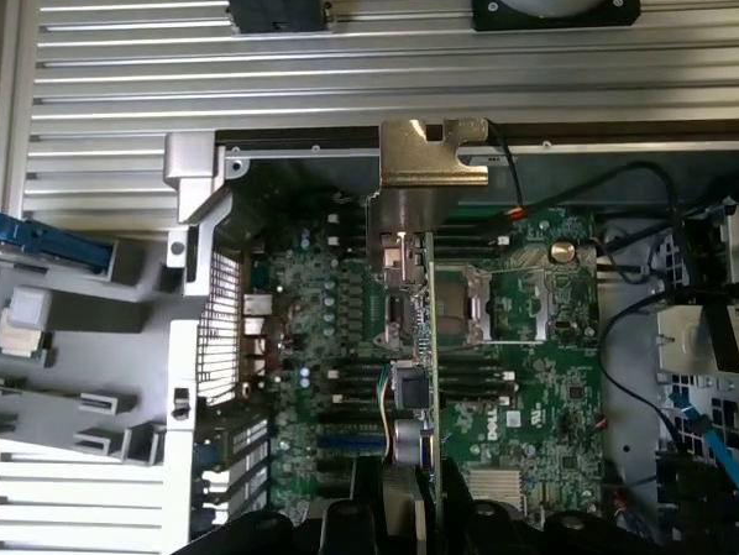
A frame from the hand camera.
- the point at (19, 443) depth value: 46.1 cm
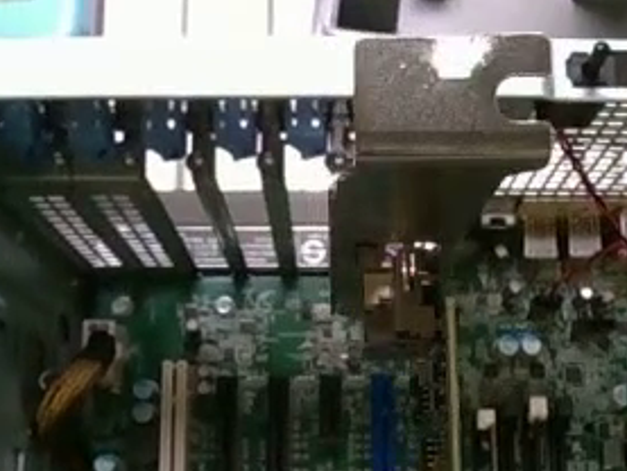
- the point at (93, 64) depth value: 22.9 cm
